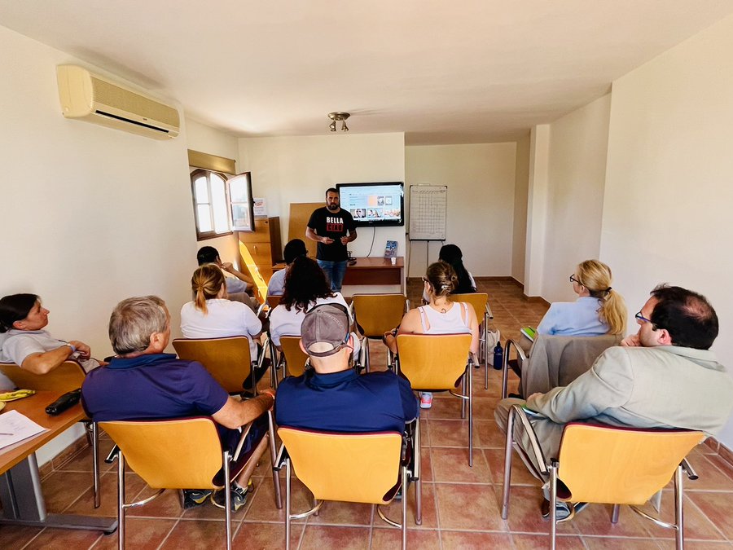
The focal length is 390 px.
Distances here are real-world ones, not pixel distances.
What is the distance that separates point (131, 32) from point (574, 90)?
3723mm

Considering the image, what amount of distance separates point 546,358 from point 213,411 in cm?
179

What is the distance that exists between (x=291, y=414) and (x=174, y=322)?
9.82 ft

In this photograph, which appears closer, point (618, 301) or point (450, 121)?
point (618, 301)

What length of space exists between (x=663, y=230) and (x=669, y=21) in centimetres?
135

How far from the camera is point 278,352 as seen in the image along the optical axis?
10.1 feet

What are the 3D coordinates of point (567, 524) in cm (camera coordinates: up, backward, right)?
(-125, -197, 101)

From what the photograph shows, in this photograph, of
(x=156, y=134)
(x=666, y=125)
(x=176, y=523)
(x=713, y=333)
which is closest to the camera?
(x=713, y=333)

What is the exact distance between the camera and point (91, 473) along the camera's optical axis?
249cm

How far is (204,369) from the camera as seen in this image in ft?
5.28

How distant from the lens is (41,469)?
245 cm

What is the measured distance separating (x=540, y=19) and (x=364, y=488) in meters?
2.57

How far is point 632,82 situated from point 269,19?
294 cm

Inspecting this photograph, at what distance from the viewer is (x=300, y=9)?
205cm

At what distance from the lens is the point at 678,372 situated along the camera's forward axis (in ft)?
4.47

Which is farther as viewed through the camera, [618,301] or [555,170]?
[555,170]

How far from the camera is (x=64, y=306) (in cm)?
263

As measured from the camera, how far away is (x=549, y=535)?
5.94ft

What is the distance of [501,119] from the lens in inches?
202

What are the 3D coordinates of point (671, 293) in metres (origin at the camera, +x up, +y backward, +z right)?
(-0.07, -1.49, 1.17)

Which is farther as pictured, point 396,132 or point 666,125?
point 396,132

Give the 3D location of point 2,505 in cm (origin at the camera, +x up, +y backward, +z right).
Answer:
(-121, -209, -192)

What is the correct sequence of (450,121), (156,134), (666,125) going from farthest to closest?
(450,121), (156,134), (666,125)
